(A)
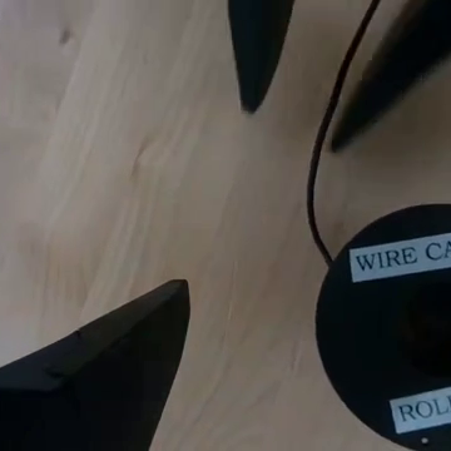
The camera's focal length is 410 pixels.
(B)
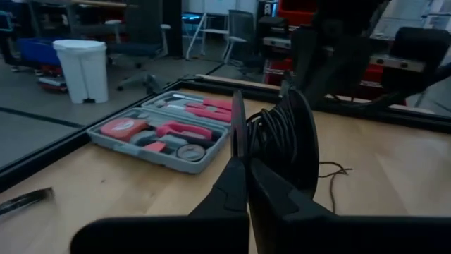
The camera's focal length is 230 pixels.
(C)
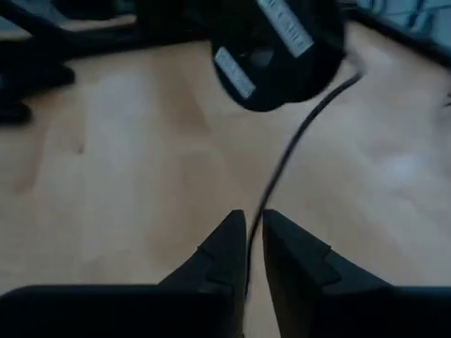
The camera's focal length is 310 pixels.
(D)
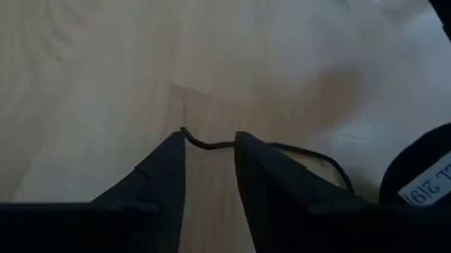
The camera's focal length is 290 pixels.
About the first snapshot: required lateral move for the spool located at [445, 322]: right
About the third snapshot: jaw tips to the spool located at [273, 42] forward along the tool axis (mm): 61
